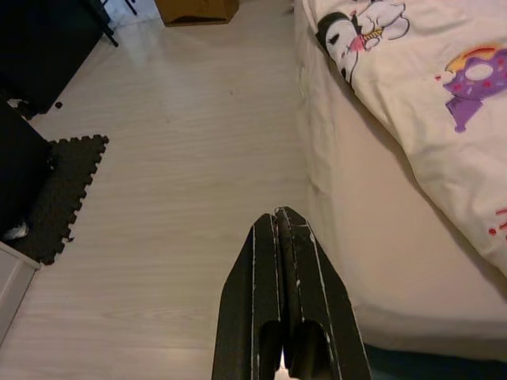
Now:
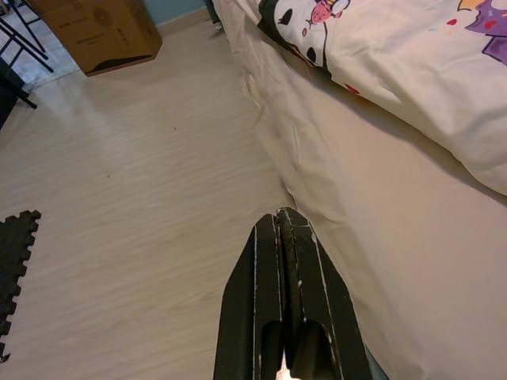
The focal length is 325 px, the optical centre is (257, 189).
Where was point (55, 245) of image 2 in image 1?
[117, 167]
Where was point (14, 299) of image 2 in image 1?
[81, 200]
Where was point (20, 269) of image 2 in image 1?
[87, 179]
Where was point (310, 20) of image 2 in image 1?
[349, 47]
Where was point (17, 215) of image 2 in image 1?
[91, 137]
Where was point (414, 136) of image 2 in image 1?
[397, 149]
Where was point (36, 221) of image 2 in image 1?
[105, 144]
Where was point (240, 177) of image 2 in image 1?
[275, 149]
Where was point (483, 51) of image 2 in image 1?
[446, 105]
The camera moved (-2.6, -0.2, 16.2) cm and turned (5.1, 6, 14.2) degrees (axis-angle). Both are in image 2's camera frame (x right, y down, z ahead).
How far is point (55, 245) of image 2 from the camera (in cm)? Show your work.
In image 1: (117, 167)
Lens distortion: small
Without the rotation = (117, 167) rotated by (-5.1, -6, -14.2) degrees = (77, 237)
Parallax in x = 77 − 55 = 22 px
Pixels from centre = 77 − 257 = -180 px
Depth = (focal length × move right − pixels from centre × move ahead) / parallax = (325 × (-2.6) − (-180) × 16.2) / 22 = (-845 − (-2916)) / 22 = 2071 / 22 = 94.1 cm
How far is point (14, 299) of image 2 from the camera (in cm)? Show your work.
In image 1: (81, 200)
Lens distortion: small
Without the rotation = (81, 200) rotated by (-5.1, -6, -14.2) degrees = (44, 281)
Parallax in x = 44 − 14 = 30 px
Pixels from centre = 44 − 257 = -213 px
Depth = (focal length × move right − pixels from centre × move ahead) / parallax = (325 × (-2.6) − (-213) × 16.2) / 30 = (-845 − (-3450.6)) / 30 = 2605.6 / 30 = 86.9 cm
